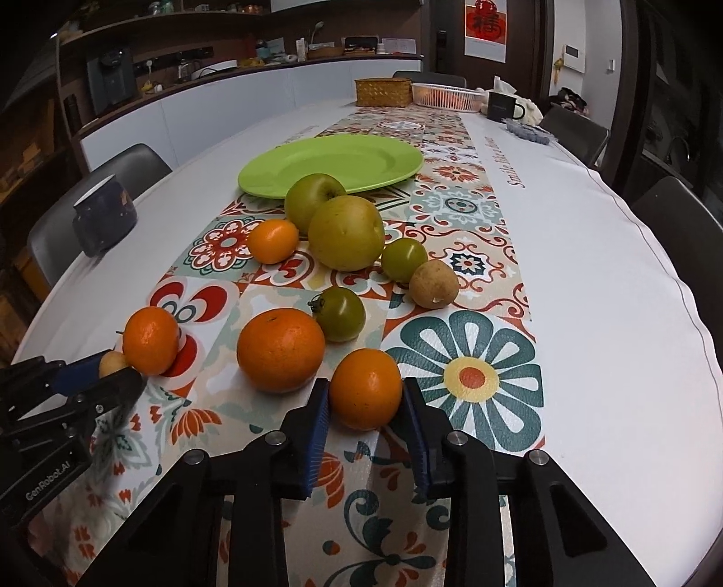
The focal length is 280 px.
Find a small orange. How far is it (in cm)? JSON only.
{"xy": [365, 390], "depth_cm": 10.1}
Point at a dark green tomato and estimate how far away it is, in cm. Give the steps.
Location: (337, 308)
Edges: (326, 289), (354, 338)
Span in pixels = √((354 - 326)² + (338 - 289)²) = 56 px
Real span ≈ 2.9 cm
Depth = focal length · real span / span in pixels = 280 · 2.9 / 56 = 14.5 cm
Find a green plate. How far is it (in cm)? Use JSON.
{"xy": [365, 161], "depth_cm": 31.9}
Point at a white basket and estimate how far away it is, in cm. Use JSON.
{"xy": [425, 94], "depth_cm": 69.5}
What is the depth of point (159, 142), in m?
0.733
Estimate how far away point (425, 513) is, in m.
0.094
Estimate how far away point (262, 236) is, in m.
0.181
